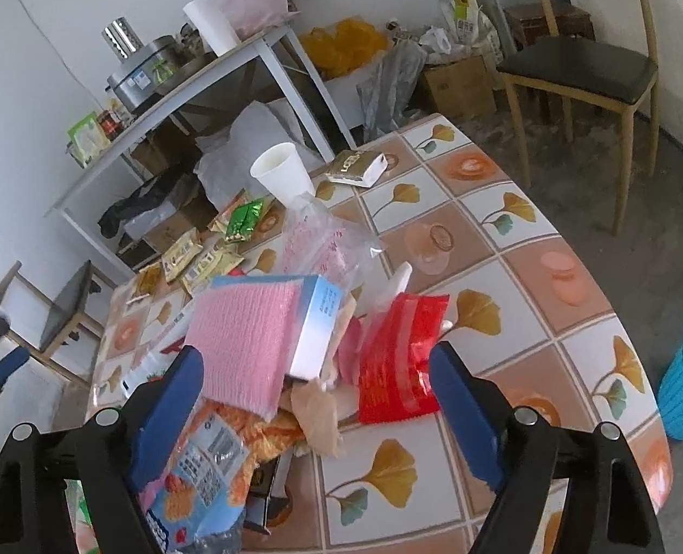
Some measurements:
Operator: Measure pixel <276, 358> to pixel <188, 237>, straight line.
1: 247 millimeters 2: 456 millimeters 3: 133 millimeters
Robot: 2
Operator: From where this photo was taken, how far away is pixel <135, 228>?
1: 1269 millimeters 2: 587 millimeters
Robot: 1
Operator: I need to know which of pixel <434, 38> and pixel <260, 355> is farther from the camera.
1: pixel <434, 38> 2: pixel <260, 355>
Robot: 1
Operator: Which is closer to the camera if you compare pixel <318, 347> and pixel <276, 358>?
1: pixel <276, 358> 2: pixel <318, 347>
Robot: 1
